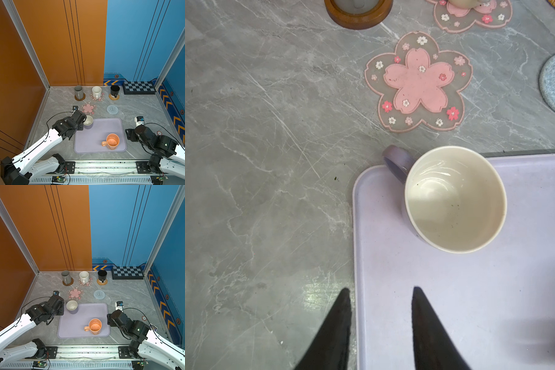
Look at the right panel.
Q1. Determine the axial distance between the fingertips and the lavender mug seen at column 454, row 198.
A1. 0.157m.

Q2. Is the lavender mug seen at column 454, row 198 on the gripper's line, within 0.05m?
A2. No.

